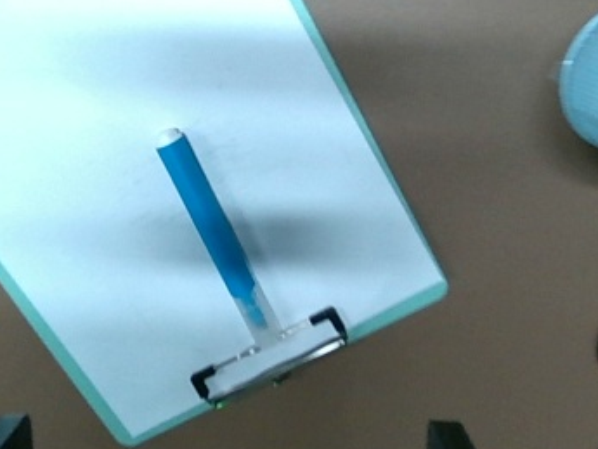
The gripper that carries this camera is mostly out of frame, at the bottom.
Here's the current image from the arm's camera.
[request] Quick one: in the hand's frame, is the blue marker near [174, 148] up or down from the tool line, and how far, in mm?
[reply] up by 62 mm
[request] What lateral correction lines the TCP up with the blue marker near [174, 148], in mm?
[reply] left by 41 mm
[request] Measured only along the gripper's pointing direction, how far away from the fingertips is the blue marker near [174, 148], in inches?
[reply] 7.4 in
